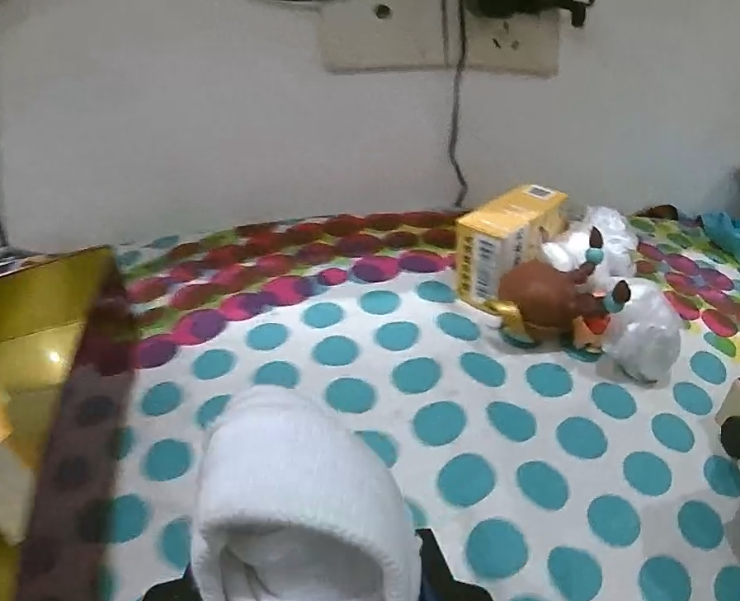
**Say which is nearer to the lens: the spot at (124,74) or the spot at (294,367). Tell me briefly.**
The spot at (294,367).

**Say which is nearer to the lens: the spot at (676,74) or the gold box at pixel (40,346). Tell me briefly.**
The gold box at pixel (40,346).

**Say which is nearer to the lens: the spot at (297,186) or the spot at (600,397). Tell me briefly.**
The spot at (600,397).

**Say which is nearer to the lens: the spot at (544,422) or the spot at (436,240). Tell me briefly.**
The spot at (544,422).

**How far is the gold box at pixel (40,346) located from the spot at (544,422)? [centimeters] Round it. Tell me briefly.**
29 cm

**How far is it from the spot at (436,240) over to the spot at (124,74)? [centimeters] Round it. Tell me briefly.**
Somewhere around 26 cm.

